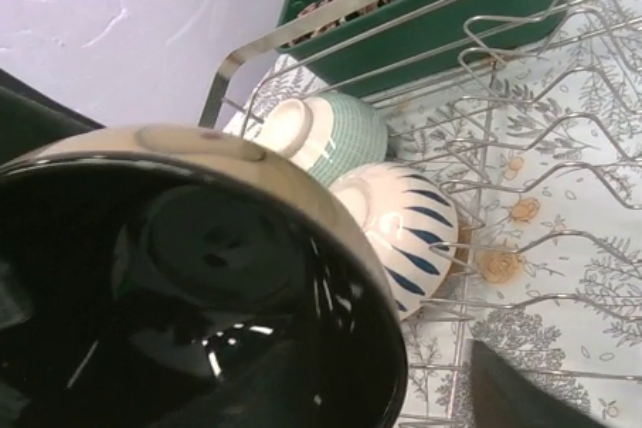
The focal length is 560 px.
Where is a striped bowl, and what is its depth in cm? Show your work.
Location: (398, 209)
Endpoints: (374, 165), (439, 283)
Size in pixels = √((439 − 374)² + (283 − 165)²) = 135 px
Actual size ≈ 8.5 cm
Distance from the camera = focal length × actual size / size in pixels = 560 × 8.5 / 135 = 35.3 cm
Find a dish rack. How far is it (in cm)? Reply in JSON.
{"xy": [635, 163], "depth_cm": 33.0}
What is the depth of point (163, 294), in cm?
16.5
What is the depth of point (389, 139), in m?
0.47
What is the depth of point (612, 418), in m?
0.29
